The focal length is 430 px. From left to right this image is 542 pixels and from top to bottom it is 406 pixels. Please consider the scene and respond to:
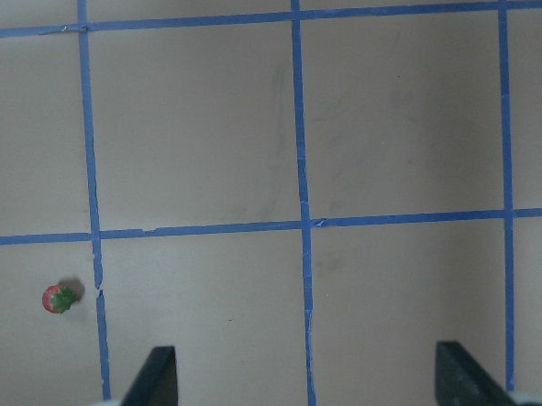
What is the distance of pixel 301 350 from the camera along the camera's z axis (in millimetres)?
500

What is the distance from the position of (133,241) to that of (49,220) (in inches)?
3.92

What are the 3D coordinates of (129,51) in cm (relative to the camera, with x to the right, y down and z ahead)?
(-15.9, -17.0, 47.8)

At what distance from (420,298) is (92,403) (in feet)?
1.331

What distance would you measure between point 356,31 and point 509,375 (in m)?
0.438

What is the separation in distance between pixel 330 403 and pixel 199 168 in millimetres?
317

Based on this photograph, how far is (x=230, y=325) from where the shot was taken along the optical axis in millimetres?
498

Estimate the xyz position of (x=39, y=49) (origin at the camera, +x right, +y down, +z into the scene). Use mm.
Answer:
(-261, -174, 477)

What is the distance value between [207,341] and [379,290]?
209 mm

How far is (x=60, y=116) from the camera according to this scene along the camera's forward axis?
1.581 feet

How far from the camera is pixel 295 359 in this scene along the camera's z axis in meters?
0.501

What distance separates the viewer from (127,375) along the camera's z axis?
502 mm

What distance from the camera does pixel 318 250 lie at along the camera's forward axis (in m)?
0.492

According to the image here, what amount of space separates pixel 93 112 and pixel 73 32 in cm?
9.1

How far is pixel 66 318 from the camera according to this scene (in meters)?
0.496

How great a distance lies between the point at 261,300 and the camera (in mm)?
496

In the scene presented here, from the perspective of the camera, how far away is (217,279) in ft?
1.622

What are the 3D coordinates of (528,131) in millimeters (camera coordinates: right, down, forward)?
(293, -81, 483)
